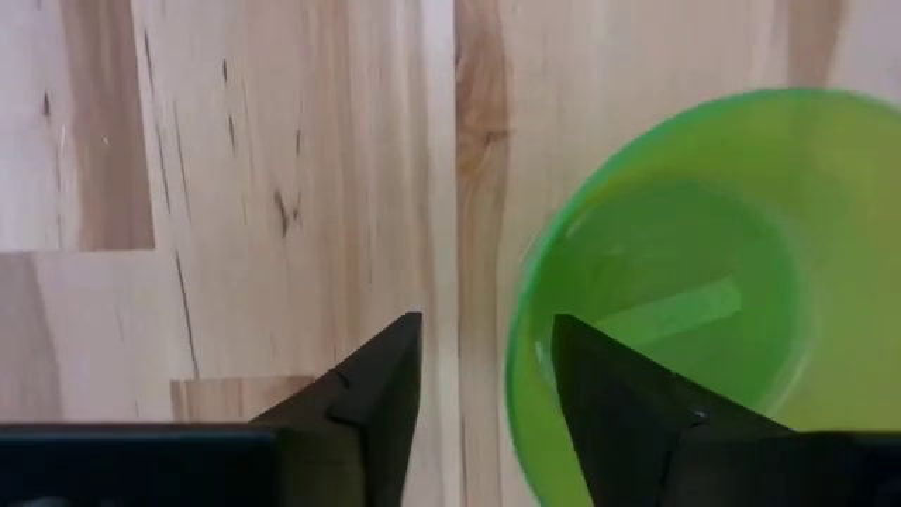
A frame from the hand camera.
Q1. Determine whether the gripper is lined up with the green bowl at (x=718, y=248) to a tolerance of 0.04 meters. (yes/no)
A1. No.

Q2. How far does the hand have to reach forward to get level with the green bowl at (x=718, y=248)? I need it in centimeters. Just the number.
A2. 4.8

